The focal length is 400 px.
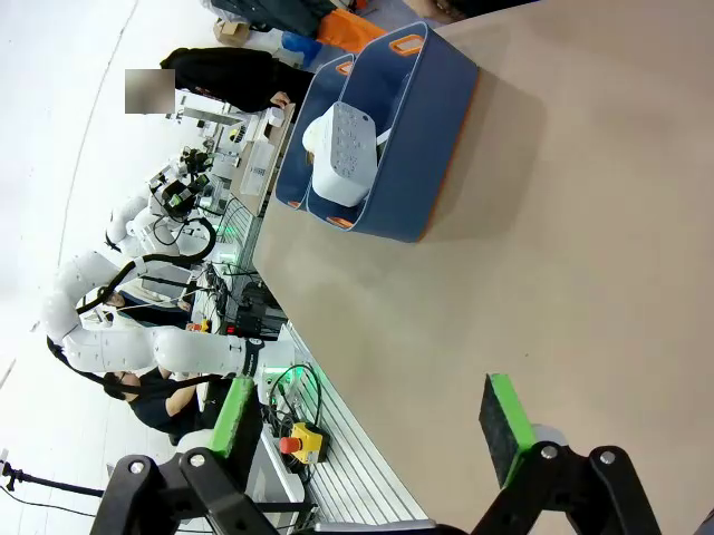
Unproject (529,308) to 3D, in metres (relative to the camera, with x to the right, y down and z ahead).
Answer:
(0.153, 0.029, 0.339)

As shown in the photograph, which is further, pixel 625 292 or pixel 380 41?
pixel 380 41

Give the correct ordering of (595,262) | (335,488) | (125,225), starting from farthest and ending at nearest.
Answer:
(125,225), (335,488), (595,262)

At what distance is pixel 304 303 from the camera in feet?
2.55

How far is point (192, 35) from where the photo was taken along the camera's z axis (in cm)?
398.3

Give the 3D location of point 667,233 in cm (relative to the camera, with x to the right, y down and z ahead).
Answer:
(22.8, -3.1, 23.4)

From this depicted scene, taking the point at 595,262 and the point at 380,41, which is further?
the point at 380,41

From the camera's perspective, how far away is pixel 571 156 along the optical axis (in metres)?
0.32

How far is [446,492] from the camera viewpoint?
1.204 feet

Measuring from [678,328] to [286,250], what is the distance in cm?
83.2

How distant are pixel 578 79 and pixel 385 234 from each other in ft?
0.93

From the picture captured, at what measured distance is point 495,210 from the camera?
0.40 metres

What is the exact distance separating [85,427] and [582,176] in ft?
12.71

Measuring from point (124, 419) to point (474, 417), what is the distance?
3727 millimetres

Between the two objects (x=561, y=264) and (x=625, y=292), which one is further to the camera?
(x=561, y=264)

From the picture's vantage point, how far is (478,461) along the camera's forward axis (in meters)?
0.35

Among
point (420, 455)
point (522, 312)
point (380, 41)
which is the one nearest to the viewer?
point (522, 312)

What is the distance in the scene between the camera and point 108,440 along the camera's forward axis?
9.249 ft

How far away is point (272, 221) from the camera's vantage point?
110.0 cm

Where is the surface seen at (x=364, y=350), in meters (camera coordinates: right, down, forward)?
(0.009, 0.105, 0.560)

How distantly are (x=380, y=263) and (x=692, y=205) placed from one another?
41.0 centimetres

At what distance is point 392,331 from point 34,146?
17.246 ft

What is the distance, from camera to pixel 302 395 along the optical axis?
1041 mm
